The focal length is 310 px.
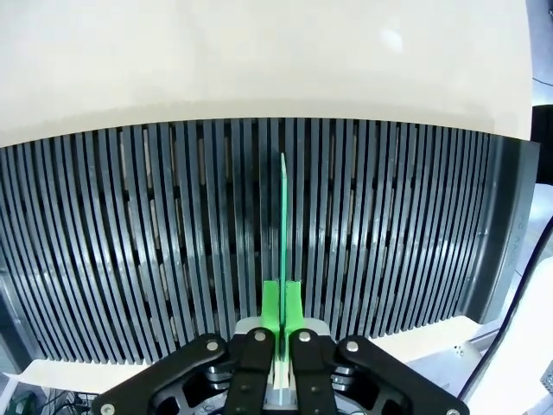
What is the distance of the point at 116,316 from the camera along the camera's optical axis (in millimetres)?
197

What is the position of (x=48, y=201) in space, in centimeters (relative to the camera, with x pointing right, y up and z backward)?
(-14.5, 0.9, -16.0)

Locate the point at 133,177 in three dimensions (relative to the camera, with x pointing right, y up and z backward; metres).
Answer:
(-0.083, 0.022, -0.167)

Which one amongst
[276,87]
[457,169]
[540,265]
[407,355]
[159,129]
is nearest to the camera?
[159,129]

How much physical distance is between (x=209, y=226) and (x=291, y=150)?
0.225 feet

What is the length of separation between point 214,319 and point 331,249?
0.098m

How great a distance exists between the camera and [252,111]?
19.1 centimetres

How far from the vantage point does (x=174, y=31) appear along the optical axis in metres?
0.164

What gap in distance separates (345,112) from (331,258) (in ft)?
0.334

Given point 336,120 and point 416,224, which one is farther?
point 416,224

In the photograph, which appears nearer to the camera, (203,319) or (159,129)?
(159,129)

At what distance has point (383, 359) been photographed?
0.090m

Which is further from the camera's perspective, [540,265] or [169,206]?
[540,265]

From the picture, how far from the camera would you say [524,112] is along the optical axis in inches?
9.13

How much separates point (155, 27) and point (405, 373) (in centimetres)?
21.9

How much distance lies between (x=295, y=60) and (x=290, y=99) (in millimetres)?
27

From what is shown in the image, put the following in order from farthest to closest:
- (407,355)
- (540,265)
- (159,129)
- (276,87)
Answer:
(540,265)
(407,355)
(276,87)
(159,129)

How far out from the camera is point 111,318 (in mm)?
201

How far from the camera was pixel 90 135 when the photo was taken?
6.06 inches

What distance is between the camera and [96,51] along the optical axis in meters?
0.156

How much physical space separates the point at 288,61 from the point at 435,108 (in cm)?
12.4

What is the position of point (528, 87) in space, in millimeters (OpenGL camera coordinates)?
(263, 133, -224)

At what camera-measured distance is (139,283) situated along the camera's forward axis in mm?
195
